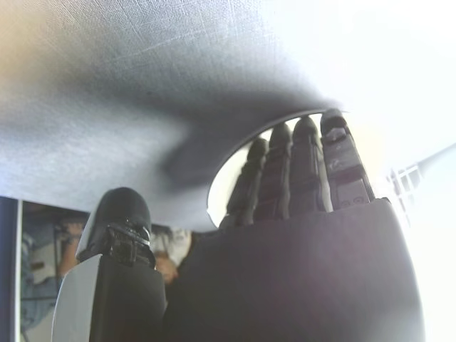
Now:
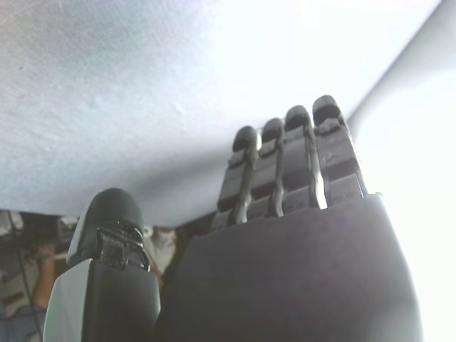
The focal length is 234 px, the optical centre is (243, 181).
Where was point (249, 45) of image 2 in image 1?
[384, 95]
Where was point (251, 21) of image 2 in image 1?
[404, 72]
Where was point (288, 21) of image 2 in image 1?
[439, 76]
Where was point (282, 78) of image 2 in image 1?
[393, 127]
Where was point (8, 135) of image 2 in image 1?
[102, 150]
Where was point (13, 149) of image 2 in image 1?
[101, 163]
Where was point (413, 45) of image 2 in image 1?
out of view
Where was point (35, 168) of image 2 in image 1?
[113, 179]
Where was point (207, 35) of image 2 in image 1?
[351, 81]
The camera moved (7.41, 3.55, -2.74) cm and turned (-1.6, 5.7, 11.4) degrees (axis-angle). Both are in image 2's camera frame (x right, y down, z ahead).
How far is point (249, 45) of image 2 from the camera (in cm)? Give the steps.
Same point in image 1: (384, 95)
Lens distortion: small
With the camera's turn undone = (384, 95) rotated by (1.6, -5.7, -11.4) degrees = (336, 69)
Parallax in x = 336 − 249 = 87 px
Pixels from centre = 336 − 243 = 93 px
Depth = (focal length × move right − pixels from centre × move ahead) ÷ parallax = (234 × 7.41 − 93 × (-2.74)) ÷ 87 = (1733.94 − (-254.82)) ÷ 87 = 1988.76 ÷ 87 = 22.9 cm
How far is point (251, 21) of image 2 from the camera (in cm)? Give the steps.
Same point in image 1: (404, 72)
Lens distortion: small
With the camera's turn undone = (404, 72) rotated by (1.6, -5.7, -11.4) degrees = (350, 44)
Parallax in x = 350 − 251 = 99 px
Pixels from centre = 350 − 243 = 107 px
Depth = (focal length × move right − pixels from centre × move ahead) ÷ parallax = (234 × 7.41 − 107 × (-2.74)) ÷ 99 = (1733.94 − (-293.18)) ÷ 99 = 2027.12 ÷ 99 = 20.5 cm
